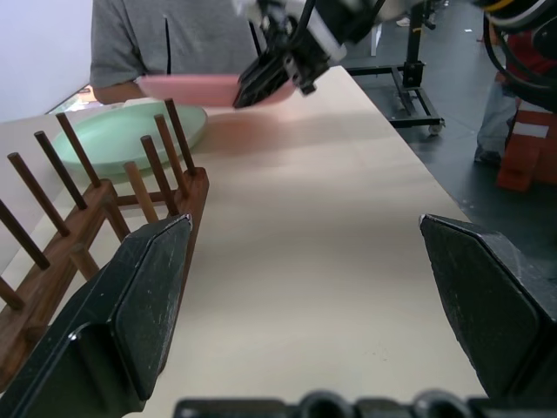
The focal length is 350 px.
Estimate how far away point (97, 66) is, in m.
0.76
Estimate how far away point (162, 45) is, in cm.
74.9
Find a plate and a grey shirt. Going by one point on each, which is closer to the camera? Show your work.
Plate: pixel (109, 135), depth ~ 47.7 cm
Grey shirt: pixel (211, 41), depth ~ 74.3 cm
Compare the depths: 47.7 < 74.3
Closer to the camera: plate
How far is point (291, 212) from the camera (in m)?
0.31
